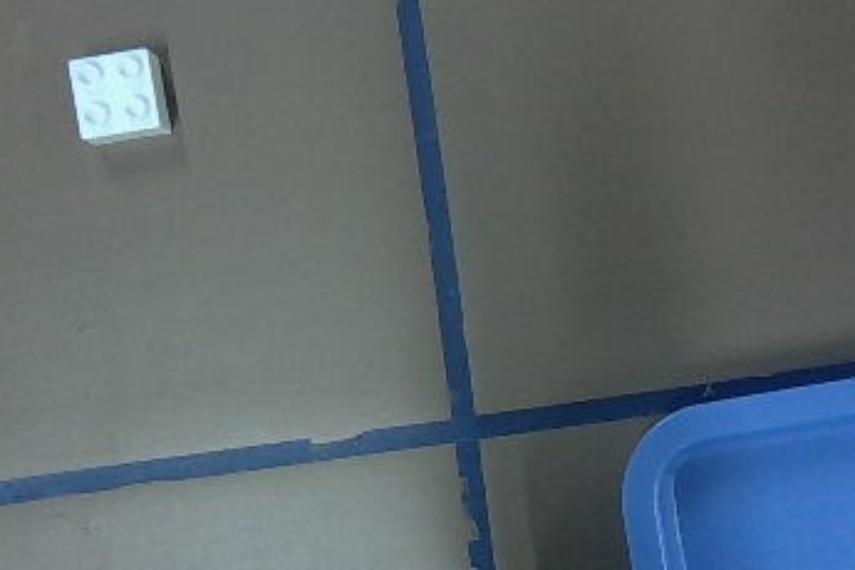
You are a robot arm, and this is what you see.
Question: Want the white block at (x=120, y=100) closer to the image centre? Push it from which side, left or right?
[A] right [B] left
Answer: B

Question: Would swinging the camera left bring the white block at (x=120, y=100) closer to the middle of the image?
[A] yes [B] no
Answer: A

